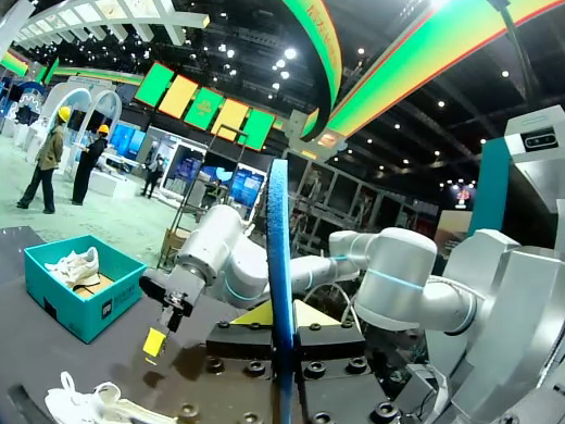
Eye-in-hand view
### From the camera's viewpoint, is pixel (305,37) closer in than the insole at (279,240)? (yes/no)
no

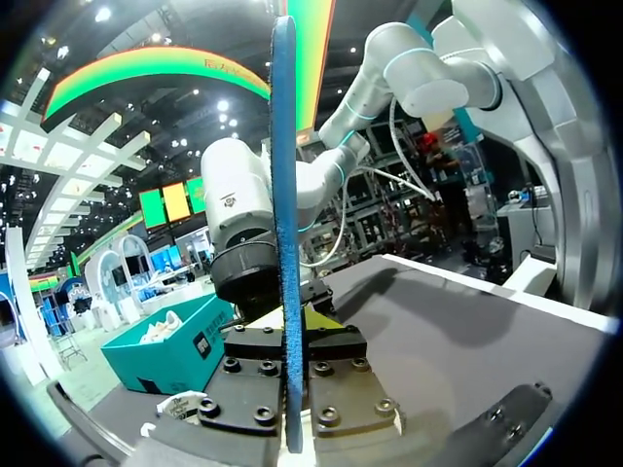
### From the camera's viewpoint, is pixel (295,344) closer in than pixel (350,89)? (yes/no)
yes

